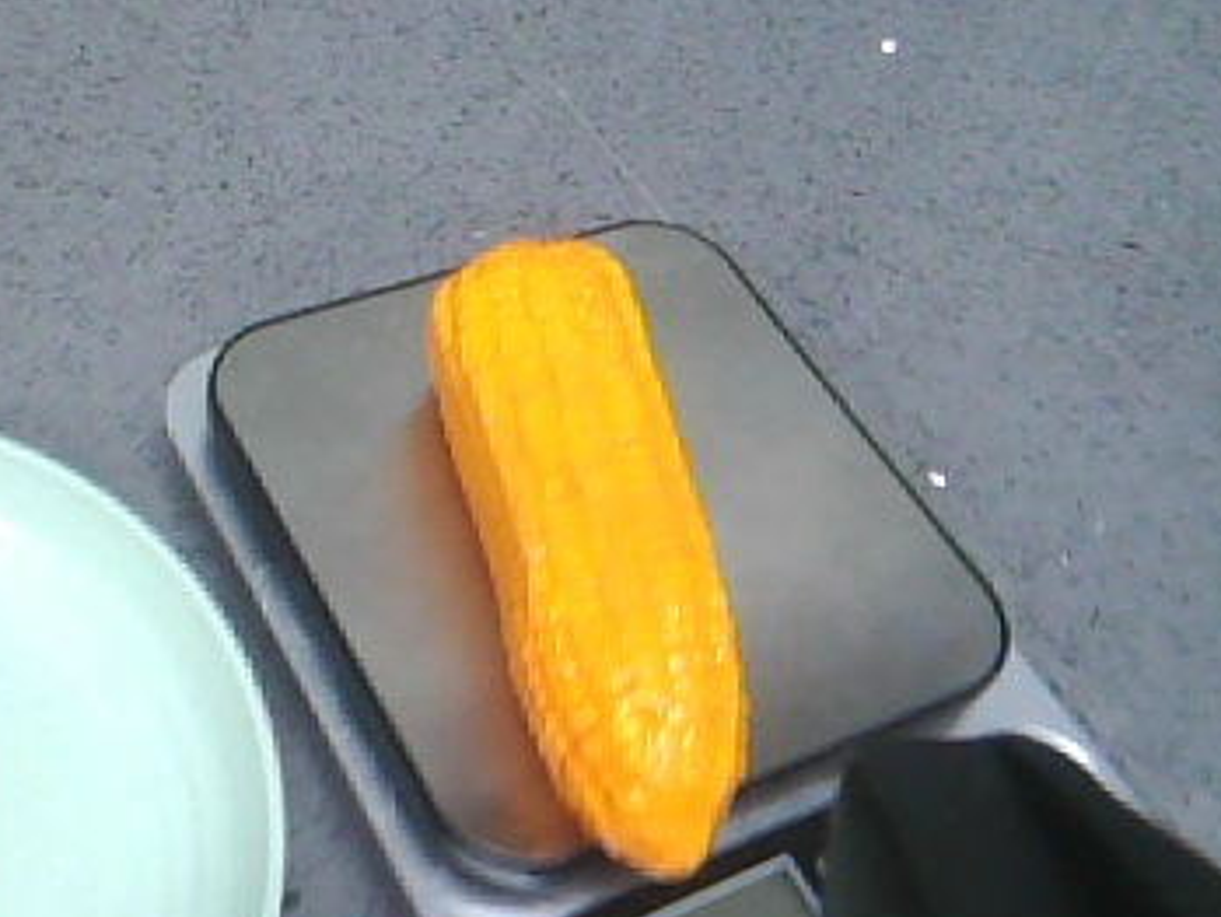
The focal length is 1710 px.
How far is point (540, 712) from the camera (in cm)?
30.7
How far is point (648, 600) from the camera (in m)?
0.306
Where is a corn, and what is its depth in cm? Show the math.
Location: (572, 460)
Edges: (494, 587), (710, 528)
Size in pixels = sqrt((710 - 494)^2 + (587 - 528)^2) = 224 px
Physical size: about 4.2 cm
Depth = focal length * physical size / size in pixels = 1710 * 4.2 / 224 = 32.1 cm
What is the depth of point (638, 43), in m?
0.518
